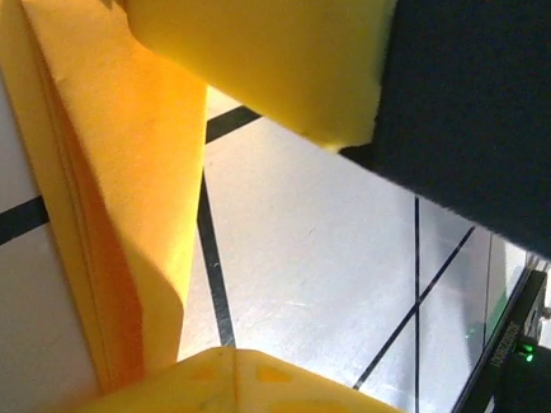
What's the left-right separation from the fingertips to the orange-yellow paper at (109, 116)? -> 1.8 cm left
In the robot's wrist image, does the tool tip move up or down to aim at the orange-yellow paper? -> up
